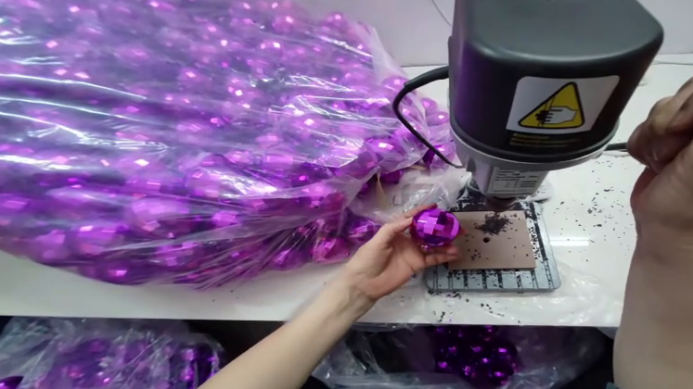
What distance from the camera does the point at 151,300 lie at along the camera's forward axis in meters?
0.494

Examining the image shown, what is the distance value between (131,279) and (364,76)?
0.436 m

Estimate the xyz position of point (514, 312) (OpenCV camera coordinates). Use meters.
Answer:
(0.207, 0.197, 0.314)

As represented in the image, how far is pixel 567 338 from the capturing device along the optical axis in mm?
438

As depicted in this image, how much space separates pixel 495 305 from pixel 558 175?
302mm

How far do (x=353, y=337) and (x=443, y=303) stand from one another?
0.633 feet

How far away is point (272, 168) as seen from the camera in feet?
1.148

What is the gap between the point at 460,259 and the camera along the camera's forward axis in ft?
1.147

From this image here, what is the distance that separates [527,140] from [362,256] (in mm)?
225

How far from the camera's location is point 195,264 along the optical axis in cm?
36.0

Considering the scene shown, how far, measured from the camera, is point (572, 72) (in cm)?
9.7

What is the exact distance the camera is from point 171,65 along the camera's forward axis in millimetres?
486

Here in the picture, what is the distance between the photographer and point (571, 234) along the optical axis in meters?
0.355

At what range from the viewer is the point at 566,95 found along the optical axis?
10.3 centimetres

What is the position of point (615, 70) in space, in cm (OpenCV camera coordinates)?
(10.1, -6.4, 9.4)

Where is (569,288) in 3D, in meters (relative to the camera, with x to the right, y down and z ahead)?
(0.280, 0.158, 0.304)
